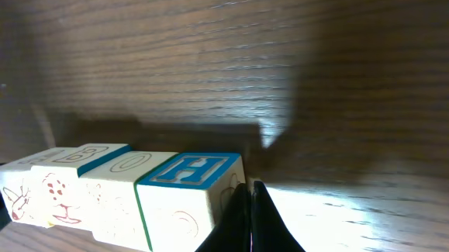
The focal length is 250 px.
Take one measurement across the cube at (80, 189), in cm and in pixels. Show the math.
Physical size ≈ 3.9 cm
Opposite edges: (80, 146), (80, 228)
Apparent size = 228 - 146 = 82 px
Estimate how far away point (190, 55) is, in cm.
10.3
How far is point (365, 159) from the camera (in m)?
0.09
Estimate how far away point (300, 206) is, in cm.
10.1
